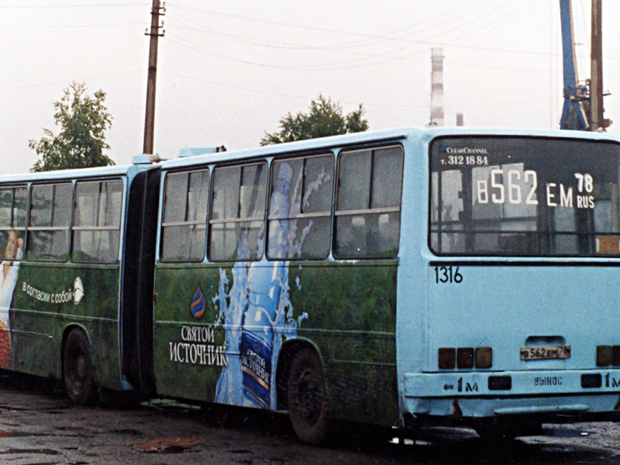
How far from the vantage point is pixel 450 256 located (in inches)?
423

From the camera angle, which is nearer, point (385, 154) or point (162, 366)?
point (385, 154)

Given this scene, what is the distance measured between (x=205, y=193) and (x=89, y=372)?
313 centimetres

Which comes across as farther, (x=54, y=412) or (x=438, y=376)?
(x=54, y=412)

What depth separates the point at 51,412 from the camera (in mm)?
15087

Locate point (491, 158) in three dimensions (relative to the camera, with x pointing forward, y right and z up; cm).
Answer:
(1103, 152, 62)

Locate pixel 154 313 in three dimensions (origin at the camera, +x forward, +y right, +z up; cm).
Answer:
(1493, -178, -93)

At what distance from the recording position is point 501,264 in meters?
10.9

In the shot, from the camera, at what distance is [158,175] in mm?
15248

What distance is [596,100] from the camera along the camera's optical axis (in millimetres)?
26494

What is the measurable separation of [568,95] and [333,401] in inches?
1740

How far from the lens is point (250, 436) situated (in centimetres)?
1298

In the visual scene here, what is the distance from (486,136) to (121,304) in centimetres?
590

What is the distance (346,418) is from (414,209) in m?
2.00

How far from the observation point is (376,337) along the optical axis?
434 inches

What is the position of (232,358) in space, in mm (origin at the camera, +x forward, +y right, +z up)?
(13357, -791, -1287)

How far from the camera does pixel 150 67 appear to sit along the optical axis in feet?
105

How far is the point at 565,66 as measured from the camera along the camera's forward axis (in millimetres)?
58065

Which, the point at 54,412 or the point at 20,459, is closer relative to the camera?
the point at 20,459

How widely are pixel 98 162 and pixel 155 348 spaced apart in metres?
40.0

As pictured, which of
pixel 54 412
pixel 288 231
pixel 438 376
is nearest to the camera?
pixel 438 376

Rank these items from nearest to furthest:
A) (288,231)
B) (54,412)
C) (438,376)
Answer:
(438,376), (288,231), (54,412)

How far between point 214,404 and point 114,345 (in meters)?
1.44
